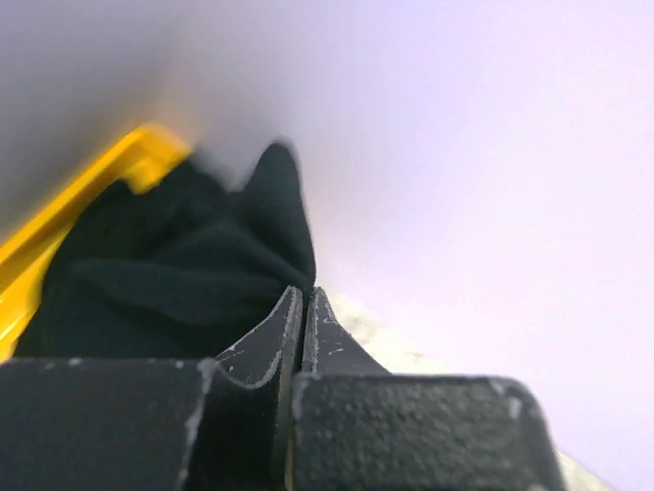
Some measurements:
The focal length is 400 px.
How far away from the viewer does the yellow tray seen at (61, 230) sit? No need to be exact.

Roughly 19 inches

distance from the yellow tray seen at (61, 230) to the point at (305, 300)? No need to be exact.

Roughly 19 inches

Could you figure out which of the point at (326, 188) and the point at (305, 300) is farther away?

The point at (326, 188)

